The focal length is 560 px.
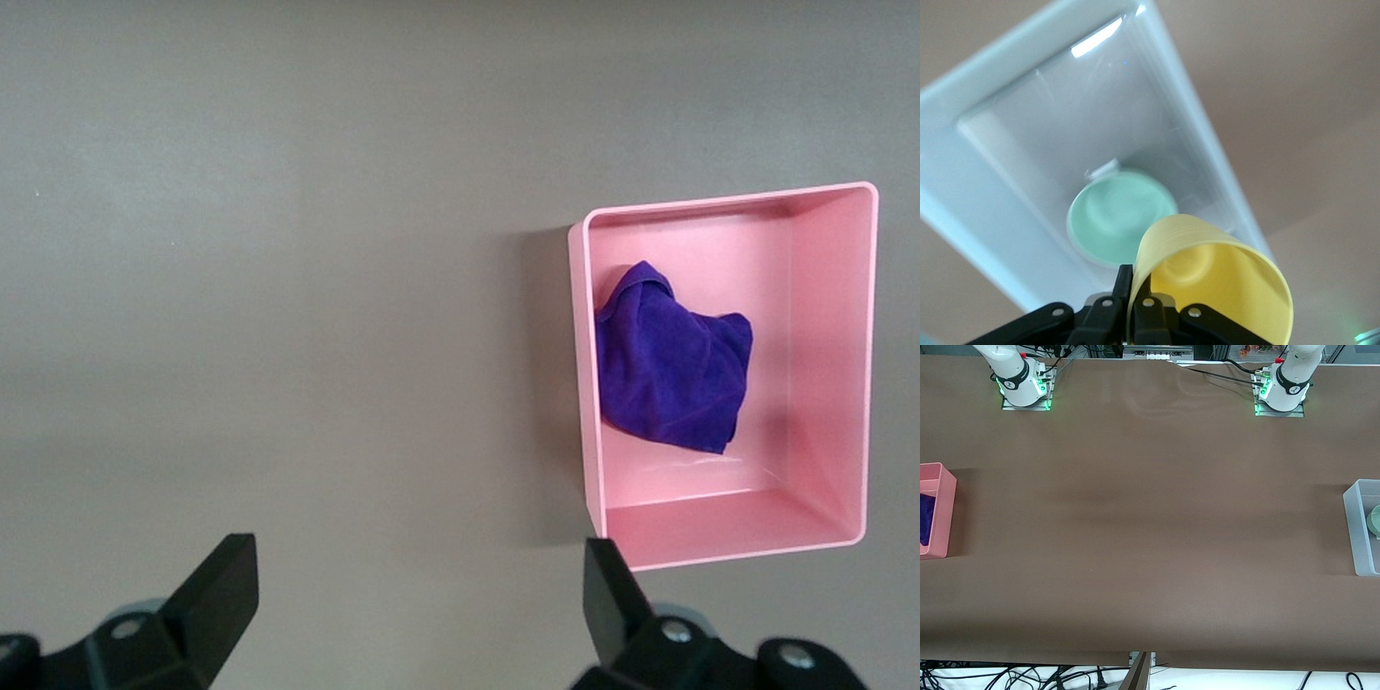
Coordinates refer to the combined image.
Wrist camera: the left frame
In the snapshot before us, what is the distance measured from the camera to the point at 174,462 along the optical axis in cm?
57.4

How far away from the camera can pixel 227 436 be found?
1.871 feet

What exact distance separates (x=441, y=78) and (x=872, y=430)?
0.579 m

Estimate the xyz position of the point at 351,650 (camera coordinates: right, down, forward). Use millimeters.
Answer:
(-126, 341, 621)

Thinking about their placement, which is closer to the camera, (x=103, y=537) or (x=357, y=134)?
(x=357, y=134)

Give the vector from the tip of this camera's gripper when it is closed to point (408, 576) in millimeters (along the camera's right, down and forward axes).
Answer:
(-49, 190, 443)

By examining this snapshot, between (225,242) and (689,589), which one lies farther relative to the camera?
(689,589)

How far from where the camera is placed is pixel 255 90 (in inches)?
20.14

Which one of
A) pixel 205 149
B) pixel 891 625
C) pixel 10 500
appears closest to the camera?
pixel 205 149

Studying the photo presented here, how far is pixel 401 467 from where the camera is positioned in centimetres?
58.3

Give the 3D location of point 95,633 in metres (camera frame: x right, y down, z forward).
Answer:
(-0.069, 0.054, 0.104)

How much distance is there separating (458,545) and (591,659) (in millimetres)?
214

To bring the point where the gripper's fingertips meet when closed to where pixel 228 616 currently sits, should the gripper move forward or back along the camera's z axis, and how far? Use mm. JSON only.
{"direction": "back", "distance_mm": 31}

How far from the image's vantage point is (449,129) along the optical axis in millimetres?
523

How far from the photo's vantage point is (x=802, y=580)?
0.623m

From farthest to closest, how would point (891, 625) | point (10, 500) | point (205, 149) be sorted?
1. point (891, 625)
2. point (10, 500)
3. point (205, 149)

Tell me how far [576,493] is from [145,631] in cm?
53.3

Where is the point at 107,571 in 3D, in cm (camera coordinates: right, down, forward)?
(-38.4, 24.2, 59.4)

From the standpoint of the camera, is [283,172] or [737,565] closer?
[283,172]

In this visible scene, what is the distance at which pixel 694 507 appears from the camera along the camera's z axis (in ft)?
1.916

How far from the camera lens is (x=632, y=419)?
0.557 meters

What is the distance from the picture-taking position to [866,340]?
477 millimetres

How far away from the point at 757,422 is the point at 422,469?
358 mm

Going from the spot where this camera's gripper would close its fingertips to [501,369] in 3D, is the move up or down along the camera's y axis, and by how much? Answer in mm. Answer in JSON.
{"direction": "up", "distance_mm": 36}

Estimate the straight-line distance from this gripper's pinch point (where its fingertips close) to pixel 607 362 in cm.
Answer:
40.8

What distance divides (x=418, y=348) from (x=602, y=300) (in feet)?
0.628

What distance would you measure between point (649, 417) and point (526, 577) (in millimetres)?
225
